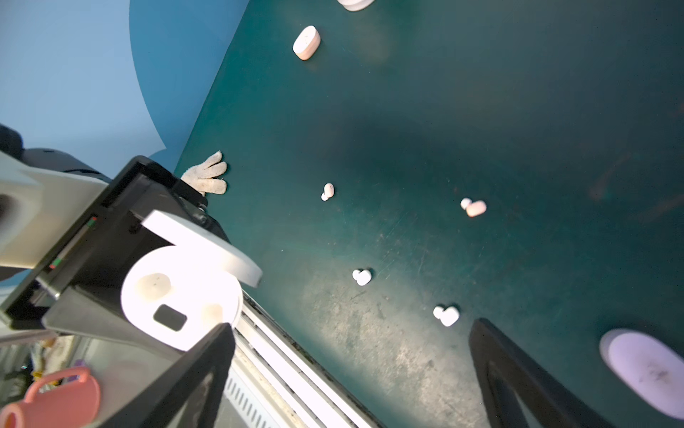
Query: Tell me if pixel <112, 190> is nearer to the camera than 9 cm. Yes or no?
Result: no
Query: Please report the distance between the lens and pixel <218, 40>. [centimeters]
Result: In this image, the depth of pixel <218, 40> is roughly 65 cm.
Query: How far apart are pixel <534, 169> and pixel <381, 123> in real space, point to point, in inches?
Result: Between pixel <534, 169> and pixel <381, 123>, the distance is 8 in.
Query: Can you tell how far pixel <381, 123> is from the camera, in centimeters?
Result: Looking through the camera, pixel <381, 123> is about 39 cm away.
